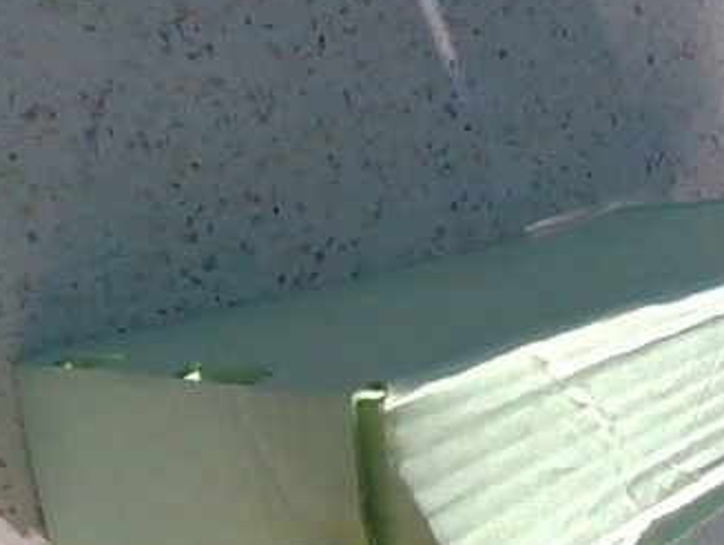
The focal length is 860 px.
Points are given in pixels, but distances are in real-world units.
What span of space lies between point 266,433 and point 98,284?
85 mm

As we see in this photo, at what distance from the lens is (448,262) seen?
0.215 meters

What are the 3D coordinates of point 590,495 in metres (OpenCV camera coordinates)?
(0.028, 0.027, 0.105)

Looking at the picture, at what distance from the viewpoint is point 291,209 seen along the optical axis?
0.199 metres

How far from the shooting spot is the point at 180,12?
0.180m

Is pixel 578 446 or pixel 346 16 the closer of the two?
pixel 578 446

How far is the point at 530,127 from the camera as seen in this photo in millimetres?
254

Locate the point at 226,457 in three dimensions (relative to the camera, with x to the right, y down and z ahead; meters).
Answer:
(-0.016, 0.022, 0.104)

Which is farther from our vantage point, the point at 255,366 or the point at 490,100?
the point at 490,100

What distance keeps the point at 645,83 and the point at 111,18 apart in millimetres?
191

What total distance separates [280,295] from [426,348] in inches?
3.93

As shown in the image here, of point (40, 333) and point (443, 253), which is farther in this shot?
point (443, 253)

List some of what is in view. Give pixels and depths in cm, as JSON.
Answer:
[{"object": "paper box", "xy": [623, 399], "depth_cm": 10.9}]

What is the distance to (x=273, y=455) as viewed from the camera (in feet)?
0.313

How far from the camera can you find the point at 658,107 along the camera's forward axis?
29.9 centimetres

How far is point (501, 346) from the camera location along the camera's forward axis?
96mm

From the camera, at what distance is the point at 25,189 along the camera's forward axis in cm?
16.0

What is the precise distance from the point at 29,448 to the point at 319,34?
11.2 cm
